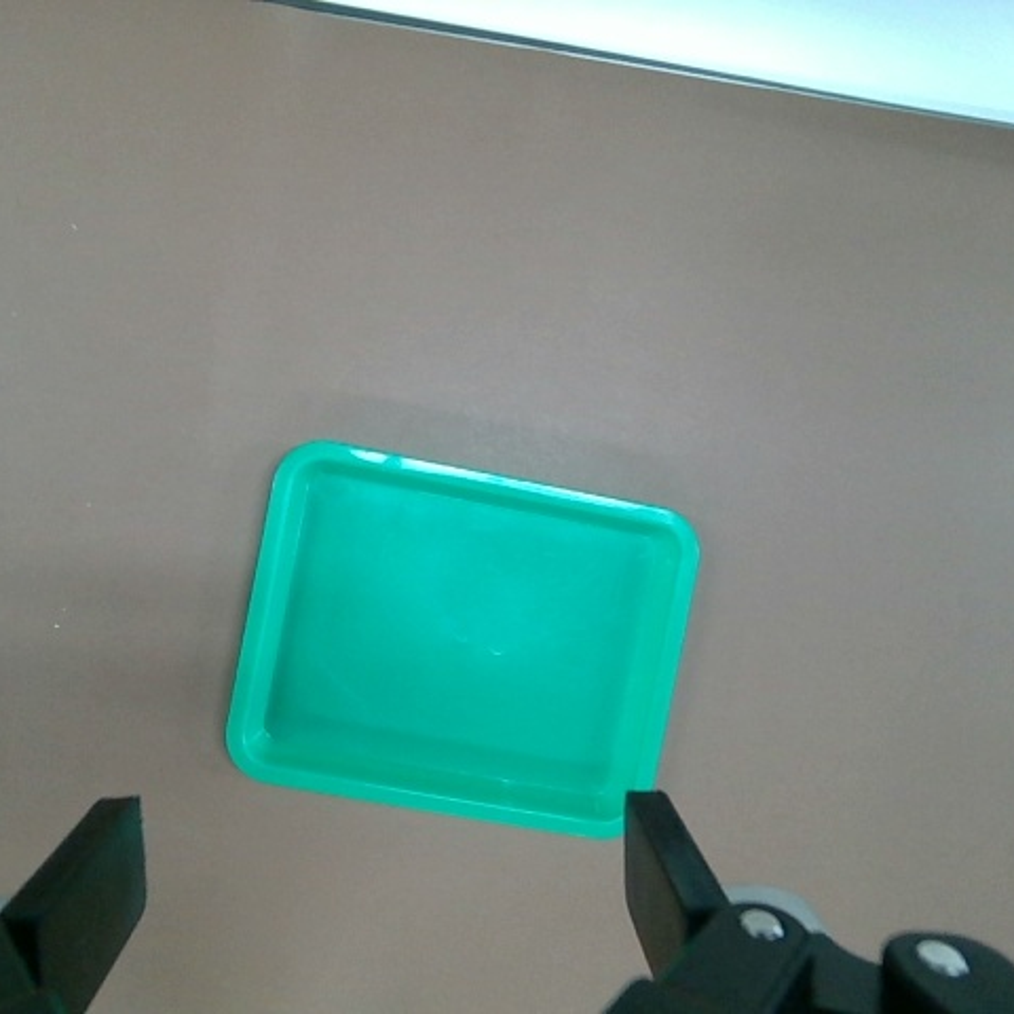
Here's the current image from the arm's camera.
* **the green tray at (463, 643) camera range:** 25.7 in
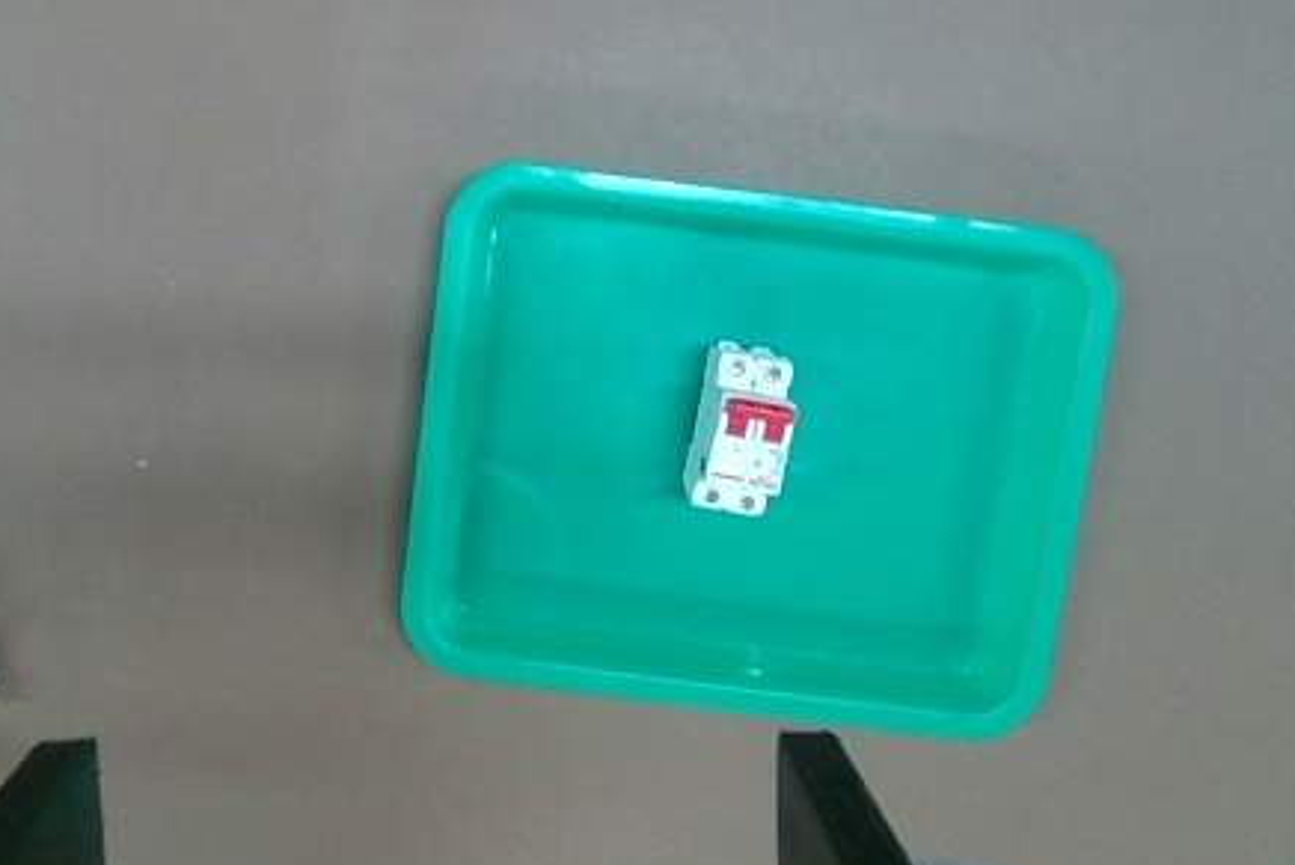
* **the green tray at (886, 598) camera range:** 24.0 in
